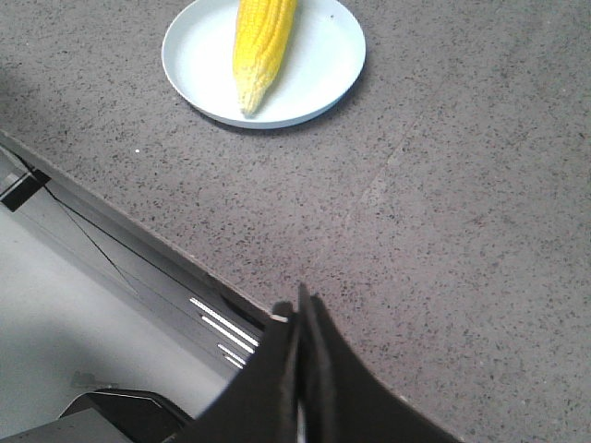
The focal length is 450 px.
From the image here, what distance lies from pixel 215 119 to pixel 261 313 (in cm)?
17.0

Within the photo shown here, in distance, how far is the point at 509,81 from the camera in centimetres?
42.2

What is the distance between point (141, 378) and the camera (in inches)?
43.36

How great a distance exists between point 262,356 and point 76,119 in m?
0.375

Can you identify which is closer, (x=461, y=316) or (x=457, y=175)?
(x=461, y=316)

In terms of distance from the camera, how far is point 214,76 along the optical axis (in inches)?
16.50

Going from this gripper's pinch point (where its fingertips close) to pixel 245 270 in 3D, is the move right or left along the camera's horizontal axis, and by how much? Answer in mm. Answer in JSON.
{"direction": "left", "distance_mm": 37}

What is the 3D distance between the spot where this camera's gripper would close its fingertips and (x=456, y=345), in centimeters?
22.0

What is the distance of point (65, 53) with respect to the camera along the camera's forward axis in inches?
17.20

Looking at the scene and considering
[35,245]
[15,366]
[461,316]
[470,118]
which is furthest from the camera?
[35,245]

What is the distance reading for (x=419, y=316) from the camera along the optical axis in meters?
0.311

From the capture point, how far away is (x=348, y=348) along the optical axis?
0.089 m

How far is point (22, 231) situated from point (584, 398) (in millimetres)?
1382

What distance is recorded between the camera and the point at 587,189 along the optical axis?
362 millimetres

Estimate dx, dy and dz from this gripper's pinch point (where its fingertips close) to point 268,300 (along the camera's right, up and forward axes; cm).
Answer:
(-2.0, -3.0, 20.0)

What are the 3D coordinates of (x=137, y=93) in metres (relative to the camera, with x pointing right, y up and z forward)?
(-0.140, 0.106, 0.412)

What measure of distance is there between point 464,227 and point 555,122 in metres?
0.142

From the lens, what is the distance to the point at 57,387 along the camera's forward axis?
1.089m

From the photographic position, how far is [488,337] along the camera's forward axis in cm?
30.4

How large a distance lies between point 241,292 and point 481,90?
11.13 inches

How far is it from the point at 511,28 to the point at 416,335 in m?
0.336

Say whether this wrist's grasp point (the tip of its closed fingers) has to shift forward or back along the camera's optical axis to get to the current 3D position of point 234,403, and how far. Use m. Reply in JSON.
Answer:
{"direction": "back", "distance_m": 0.045}

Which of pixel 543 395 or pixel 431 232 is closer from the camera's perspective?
pixel 543 395

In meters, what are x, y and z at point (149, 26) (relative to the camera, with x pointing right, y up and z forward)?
(-0.143, 0.184, 0.457)

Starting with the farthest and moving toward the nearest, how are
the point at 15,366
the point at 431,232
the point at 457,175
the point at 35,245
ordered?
the point at 35,245, the point at 15,366, the point at 457,175, the point at 431,232

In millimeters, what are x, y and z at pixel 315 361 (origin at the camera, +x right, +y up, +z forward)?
(4, -28, 84)

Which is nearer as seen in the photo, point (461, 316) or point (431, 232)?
point (461, 316)
